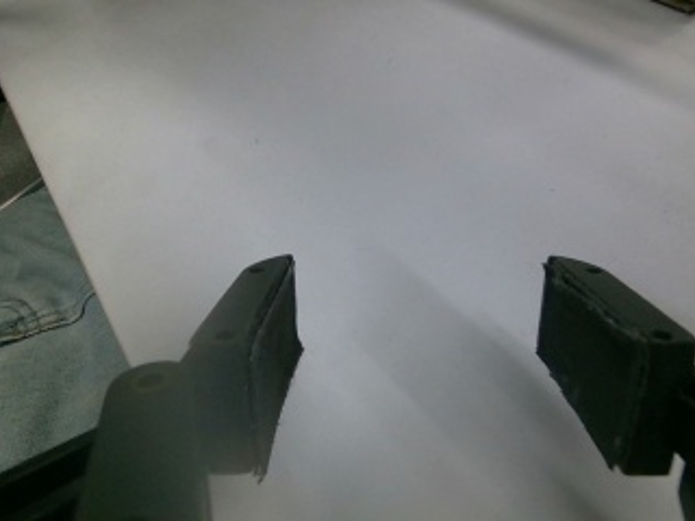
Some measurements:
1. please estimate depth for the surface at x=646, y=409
Approximately 2.6 in
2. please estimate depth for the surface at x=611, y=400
Approximately 2.9 in
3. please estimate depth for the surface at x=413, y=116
Approximately 6.8 in
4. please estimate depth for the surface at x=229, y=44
Approximately 8.8 in
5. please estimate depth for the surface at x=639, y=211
Approximately 5.3 in
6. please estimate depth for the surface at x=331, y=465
Approximately 4.8 in
